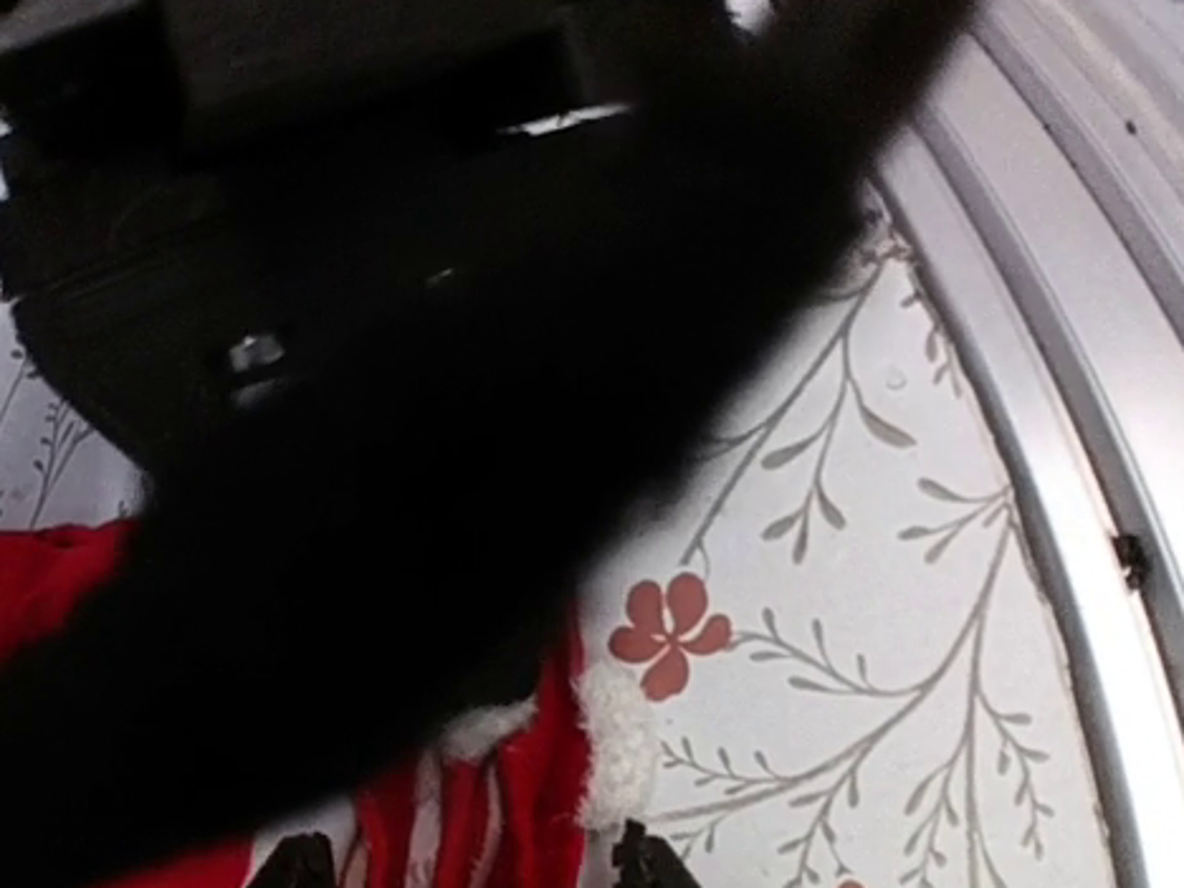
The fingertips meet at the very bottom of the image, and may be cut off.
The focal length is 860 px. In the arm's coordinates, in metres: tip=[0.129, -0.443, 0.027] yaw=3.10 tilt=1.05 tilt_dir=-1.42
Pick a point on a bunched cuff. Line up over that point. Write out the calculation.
Bunched cuff: at (479, 881)
Spot straight below the gripper: (504, 880)
Gap right in the image ~ -0.004 m
Gap up in the image ~ 0.000 m
Image right, in the arm's axes = (cos(yaw), sin(yaw)) = (cos(3.10), sin(3.10)) = (-0.999, 0.042)
Image up, in the arm's axes = (-sin(yaw), cos(yaw)) = (-0.042, -0.999)
Move = gap right * image right + gap up * image up = -0.004 * (-0.999, 0.042) + 0.000 * (-0.042, -0.999) = (0.004, 0.000) m
Goal = tip + move = (0.129, -0.443) + (0.004, 0.000) = (0.133, -0.443) m
Length of the move = sqrt(0.004**2 + 0.000**2) = 0.004 m
Lined up to begin with (within 0.02 m)? 0.004 < 0.02, so yes
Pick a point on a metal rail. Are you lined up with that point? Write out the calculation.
Metal rail: at (1162, 426)
Spot straight below the gripper: (504, 880)
Gap right in the image ~ 0.111 m
Gap up in the image ~ 0.053 m
Image right, in the arm's axes = (cos(yaw), sin(yaw)) = (cos(3.10), sin(3.10)) = (-0.999, 0.042)
Image up, in the arm's axes = (-sin(yaw), cos(yaw)) = (-0.042, -0.999)
Move = gap right * image right + gap up * image up = 0.111 * (-0.999, 0.042) + 0.053 * (-0.042, -0.999) = (-0.113, -0.048) m
Goal = tip + move = (0.129, -0.443) + (-0.113, -0.048) = (0.016, -0.491) m
Length of the move = sqrt((-0.113)**2 + (-0.048)**2) = 0.123 m
Lined up (within 0.02 m)? 0.123 >= 0.02, so no
